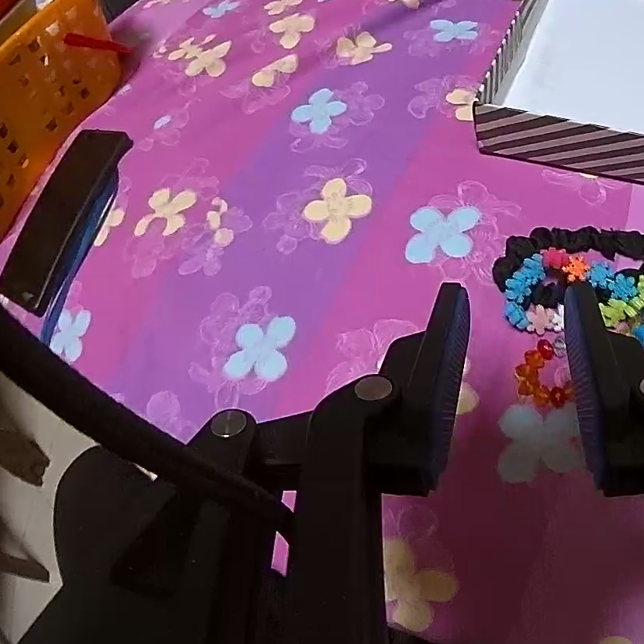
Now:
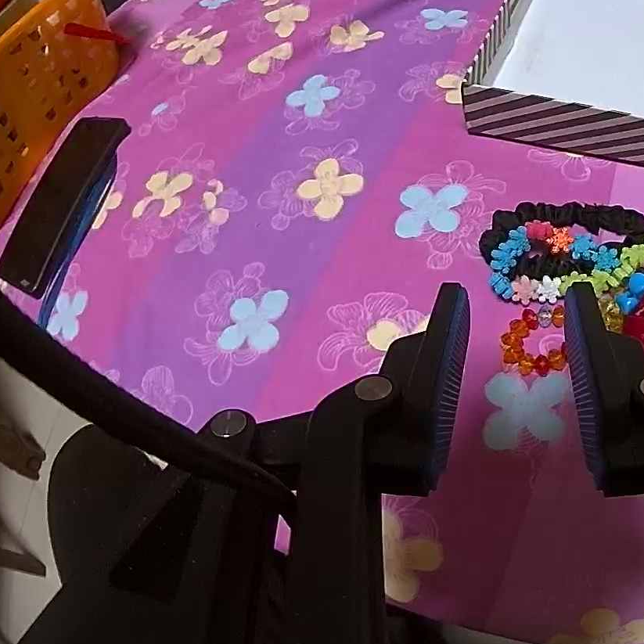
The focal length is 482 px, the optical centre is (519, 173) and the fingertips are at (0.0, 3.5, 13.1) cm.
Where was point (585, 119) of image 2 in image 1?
[601, 140]
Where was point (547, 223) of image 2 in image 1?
[563, 250]
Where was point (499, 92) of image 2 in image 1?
[512, 112]
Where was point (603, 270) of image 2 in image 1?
[620, 299]
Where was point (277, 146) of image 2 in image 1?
[282, 164]
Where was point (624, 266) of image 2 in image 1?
[641, 295]
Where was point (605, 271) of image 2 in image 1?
[622, 300]
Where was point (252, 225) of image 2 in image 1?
[258, 247]
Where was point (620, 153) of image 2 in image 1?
[637, 175]
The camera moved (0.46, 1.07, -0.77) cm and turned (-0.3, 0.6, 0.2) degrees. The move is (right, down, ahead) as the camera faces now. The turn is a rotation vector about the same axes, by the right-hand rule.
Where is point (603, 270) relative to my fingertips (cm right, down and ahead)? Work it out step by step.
Same point in image 1: (620, 299)
Lens distortion: too large to triangulate
Estimated depth ≈ 21.6 cm
Right of the camera ≈ 3.9 cm
Down from the camera ≈ 4.5 cm
Offset = (right, down, depth) − fingertips = (3.9, 4.5, 21.6) − (0.0, 3.5, 13.1) = (3.9, 1.0, 8.5) cm
Would the fingertips close on that exact spot? no
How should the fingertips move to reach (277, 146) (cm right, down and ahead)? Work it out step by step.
Same point in image 1: (282, 164)
Lens distortion: too large to triangulate
Estimated depth ≈ 28.3 cm
Right of the camera ≈ -15.6 cm
Down from the camera ≈ -1.7 cm
Offset = (right, down, depth) − fingertips = (-15.6, -1.7, 28.3) − (0.0, 3.5, 13.1) = (-15.6, -5.2, 15.2) cm
Would the fingertips close on that exact spot? no
